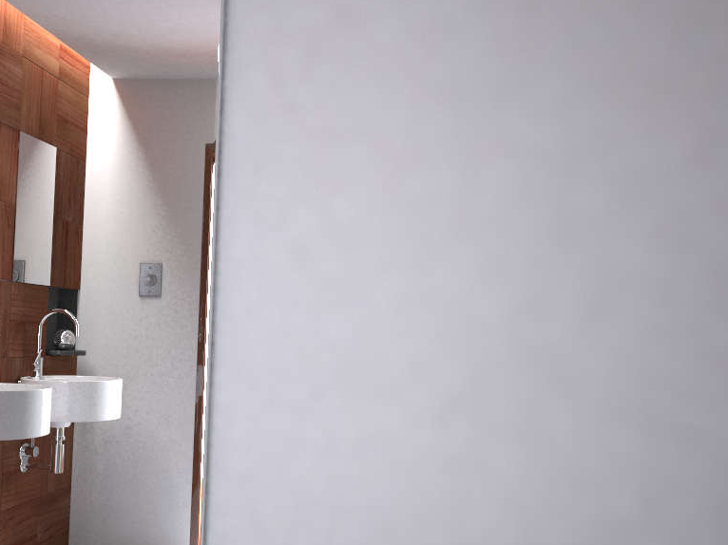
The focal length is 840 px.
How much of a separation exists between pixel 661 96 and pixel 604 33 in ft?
0.48

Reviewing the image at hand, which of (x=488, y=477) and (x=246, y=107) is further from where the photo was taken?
(x=246, y=107)

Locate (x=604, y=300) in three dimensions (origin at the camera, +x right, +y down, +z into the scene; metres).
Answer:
(0.41, 0.05, 1.42)

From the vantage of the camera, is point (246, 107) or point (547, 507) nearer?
point (547, 507)

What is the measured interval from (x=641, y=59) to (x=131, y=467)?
1126 millimetres

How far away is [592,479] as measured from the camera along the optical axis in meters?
1.39

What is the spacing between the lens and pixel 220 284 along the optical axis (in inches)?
59.0

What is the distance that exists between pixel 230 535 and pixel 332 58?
0.86m

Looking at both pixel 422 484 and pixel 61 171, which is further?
pixel 61 171

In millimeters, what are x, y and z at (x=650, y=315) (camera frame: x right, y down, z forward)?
(478, 72, 1404)

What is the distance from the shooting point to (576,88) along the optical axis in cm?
145

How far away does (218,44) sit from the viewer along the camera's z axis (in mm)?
1511

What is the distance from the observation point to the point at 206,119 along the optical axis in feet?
4.93

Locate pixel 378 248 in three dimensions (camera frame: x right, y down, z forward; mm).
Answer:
(26, -42, 1470)

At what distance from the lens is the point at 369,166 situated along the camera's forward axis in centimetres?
148

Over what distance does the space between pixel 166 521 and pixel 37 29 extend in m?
0.92

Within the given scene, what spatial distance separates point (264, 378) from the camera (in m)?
1.48

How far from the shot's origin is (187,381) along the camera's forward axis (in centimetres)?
147

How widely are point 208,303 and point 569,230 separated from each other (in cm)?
64

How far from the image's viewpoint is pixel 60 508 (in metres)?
1.48

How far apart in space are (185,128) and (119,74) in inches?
6.3
